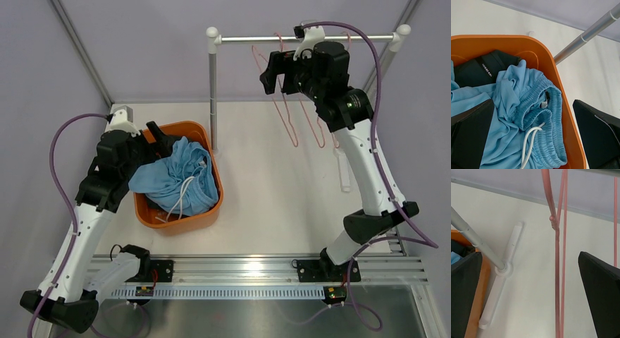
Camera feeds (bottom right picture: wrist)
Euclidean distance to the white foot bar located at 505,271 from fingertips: 44.5 centimeters
